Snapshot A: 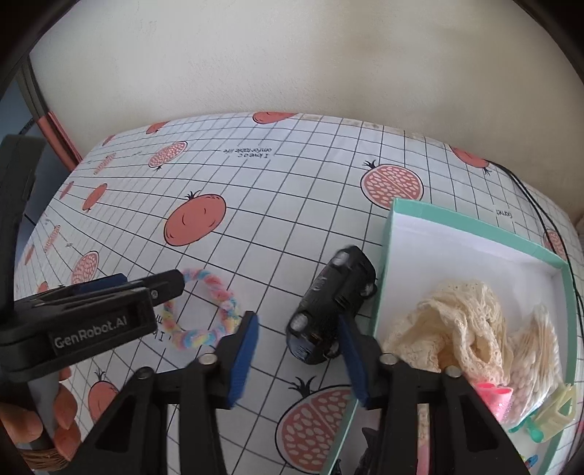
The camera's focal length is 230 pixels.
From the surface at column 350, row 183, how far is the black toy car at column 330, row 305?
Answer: Around 14.1 centimeters.
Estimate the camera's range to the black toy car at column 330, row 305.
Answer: Around 12.1 centimeters.
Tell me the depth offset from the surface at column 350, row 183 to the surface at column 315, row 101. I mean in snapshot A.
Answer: Around 7.5 centimeters.
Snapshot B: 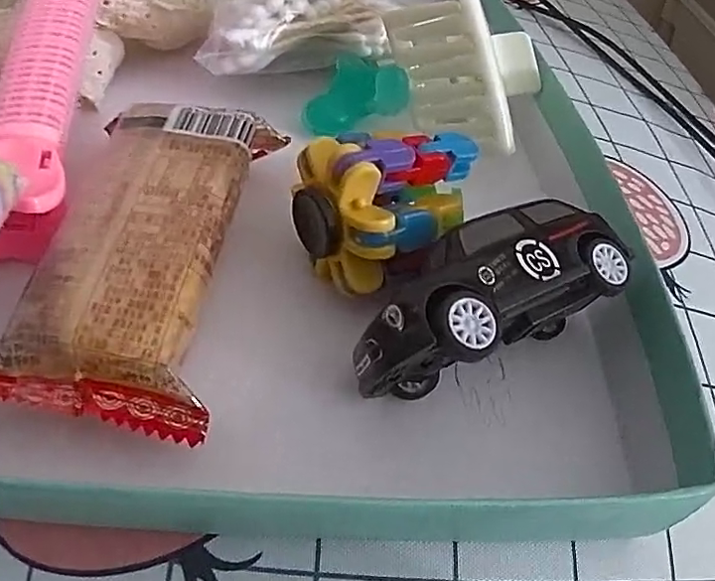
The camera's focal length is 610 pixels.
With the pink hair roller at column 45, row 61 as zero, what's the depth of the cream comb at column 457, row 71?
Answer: Around 3.2 centimeters.
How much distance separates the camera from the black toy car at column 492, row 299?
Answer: Around 11.7 centimeters.
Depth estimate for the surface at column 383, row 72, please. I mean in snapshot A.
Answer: Around 22.2 centimeters.
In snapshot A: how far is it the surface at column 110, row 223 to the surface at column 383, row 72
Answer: Around 45.3 centimeters.
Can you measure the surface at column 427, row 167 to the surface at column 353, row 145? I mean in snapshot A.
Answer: Around 9.5 centimeters.
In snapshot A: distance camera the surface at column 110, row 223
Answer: Around 25.0 centimeters.
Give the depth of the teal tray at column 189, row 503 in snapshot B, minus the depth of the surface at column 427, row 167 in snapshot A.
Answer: -12.6 centimeters.
